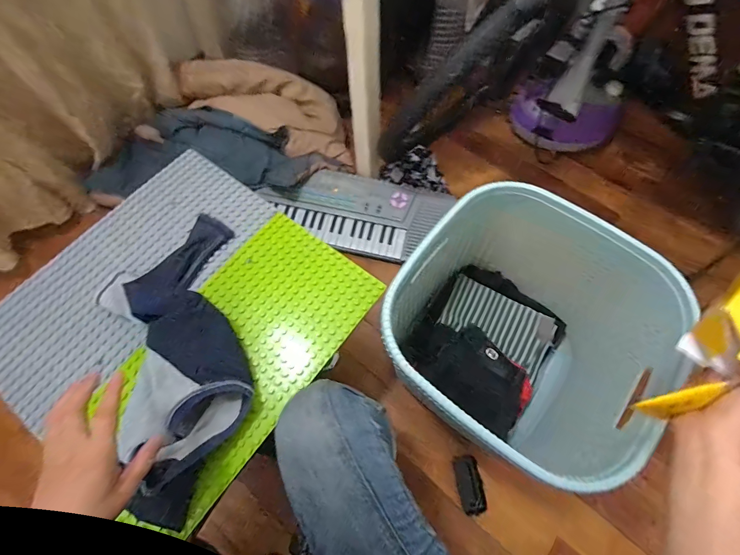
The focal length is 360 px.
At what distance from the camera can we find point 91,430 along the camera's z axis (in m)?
0.343

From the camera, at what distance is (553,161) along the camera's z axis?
41.99 inches

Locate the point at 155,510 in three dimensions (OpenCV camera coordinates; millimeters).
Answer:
(-274, 297, 459)

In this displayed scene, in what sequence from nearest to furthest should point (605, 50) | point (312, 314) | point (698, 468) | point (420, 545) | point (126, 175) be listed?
1. point (698, 468)
2. point (420, 545)
3. point (312, 314)
4. point (605, 50)
5. point (126, 175)

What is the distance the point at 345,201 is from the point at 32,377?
0.715 meters

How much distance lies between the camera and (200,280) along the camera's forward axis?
61.3 cm

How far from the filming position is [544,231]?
31.39 inches

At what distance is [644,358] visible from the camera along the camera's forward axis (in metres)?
0.691

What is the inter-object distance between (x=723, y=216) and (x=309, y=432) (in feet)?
3.573

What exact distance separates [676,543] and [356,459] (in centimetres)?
29.7

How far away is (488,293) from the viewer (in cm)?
85.1

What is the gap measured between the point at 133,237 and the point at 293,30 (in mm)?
773

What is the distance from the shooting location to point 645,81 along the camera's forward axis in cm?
90.9

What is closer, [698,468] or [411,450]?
[698,468]

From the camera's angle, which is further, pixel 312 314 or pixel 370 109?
pixel 370 109

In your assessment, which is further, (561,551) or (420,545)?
(561,551)

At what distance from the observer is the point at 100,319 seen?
0.577 m

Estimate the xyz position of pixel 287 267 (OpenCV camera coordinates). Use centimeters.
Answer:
(-14.4, -1.7, 62.8)

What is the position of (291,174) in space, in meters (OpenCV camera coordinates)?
(-0.216, -0.281, 0.982)

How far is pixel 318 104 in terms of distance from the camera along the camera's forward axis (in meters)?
0.995

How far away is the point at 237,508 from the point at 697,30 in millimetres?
1104

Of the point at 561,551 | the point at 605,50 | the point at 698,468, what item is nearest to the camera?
the point at 698,468

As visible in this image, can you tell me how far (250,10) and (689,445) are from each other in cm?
121.3
